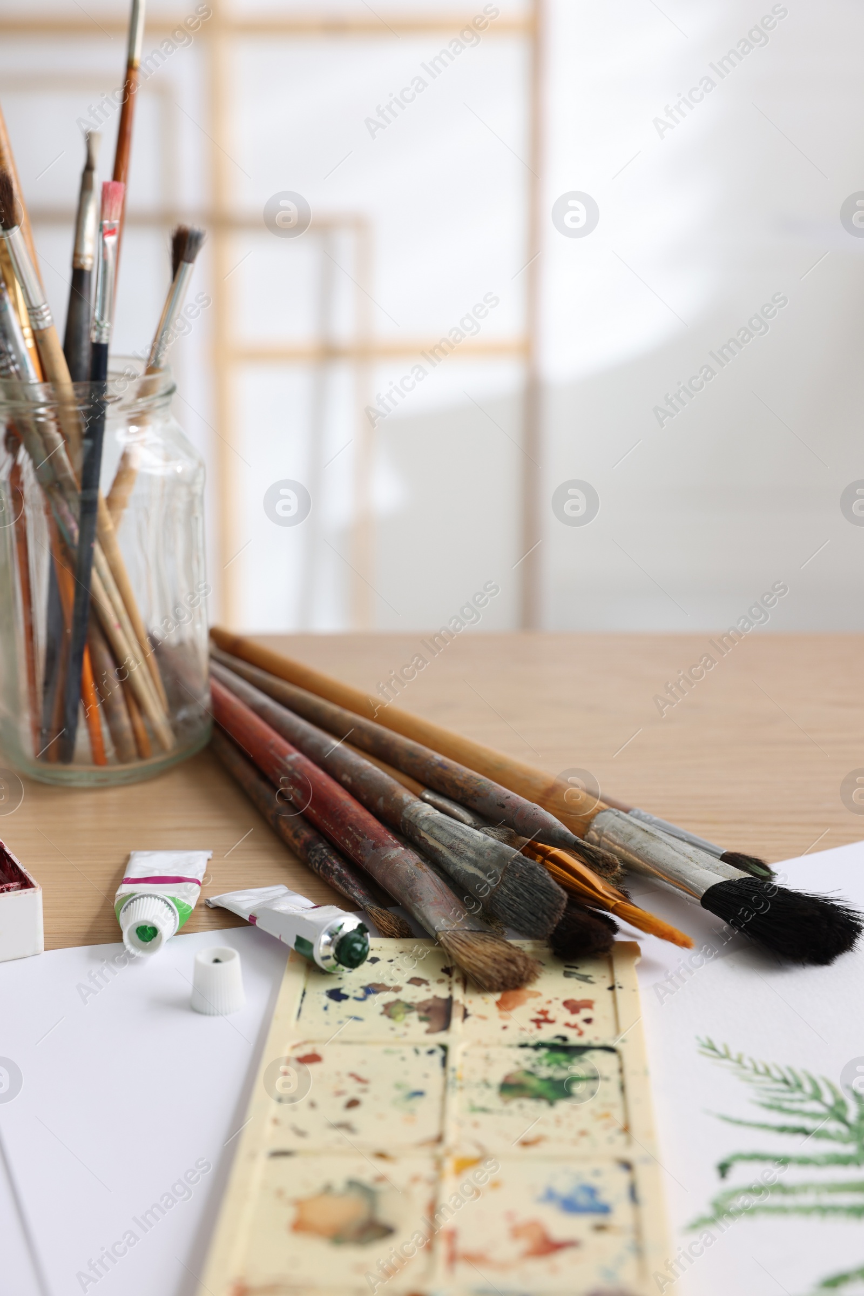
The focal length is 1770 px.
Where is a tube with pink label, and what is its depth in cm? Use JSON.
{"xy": [158, 895], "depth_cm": 49.6}
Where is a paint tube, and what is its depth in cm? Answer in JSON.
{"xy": [302, 924], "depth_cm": 47.4}
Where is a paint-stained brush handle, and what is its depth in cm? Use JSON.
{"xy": [343, 819], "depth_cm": 52.2}
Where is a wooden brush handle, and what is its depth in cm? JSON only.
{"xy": [420, 731], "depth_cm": 57.0}
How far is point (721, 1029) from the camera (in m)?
0.449
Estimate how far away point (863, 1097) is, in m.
0.425
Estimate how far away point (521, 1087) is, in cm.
42.3
